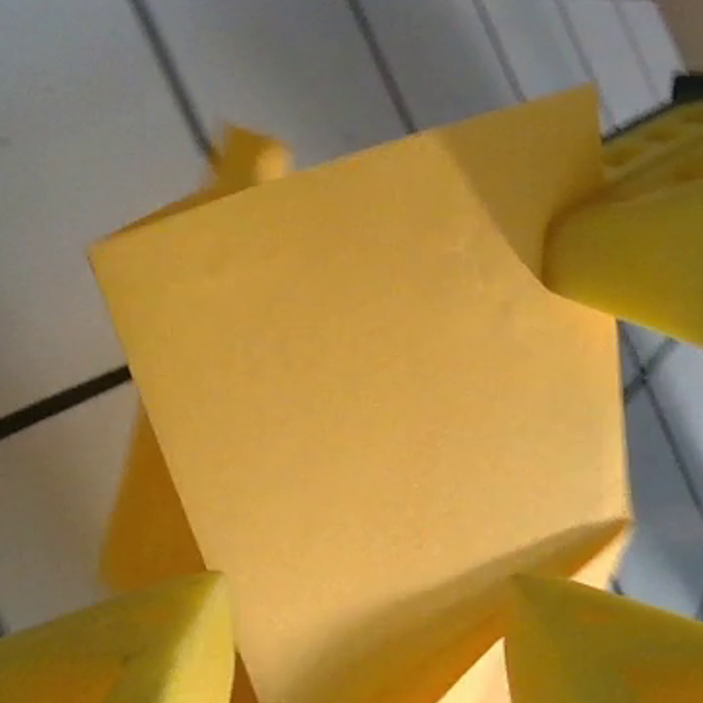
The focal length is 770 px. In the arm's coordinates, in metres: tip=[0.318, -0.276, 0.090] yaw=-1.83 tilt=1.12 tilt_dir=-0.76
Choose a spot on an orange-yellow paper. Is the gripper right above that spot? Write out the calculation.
Orange-yellow paper: pixel (383, 434)
Where the gripper would land: (67, 643)
Error right in the picture ≈ 0.026 m
Error up in the picture ≈ 0.034 m
Picture right, in the arm's axes = (cos(yaw), sin(yaw)) = (cos(-1.83), sin(-1.83)) = (-0.256, -0.967)
Picture up, in the arm's axes = (-sin(yaw), cos(yaw)) = (0.967, -0.256)
Move = error right × picture right + error up × picture up = 0.026 × (-0.256, -0.967) + 0.034 × (0.967, -0.256) = (0.026, -0.034) m
New position = tip + move = (0.318, -0.276) + (0.026, -0.034) = (0.344, -0.310) m
Length of the move = √(0.026² + (-0.034)²) = 0.043 m
Lined up (within 0.02 m)? 0.043 ≥ 0.02, so no
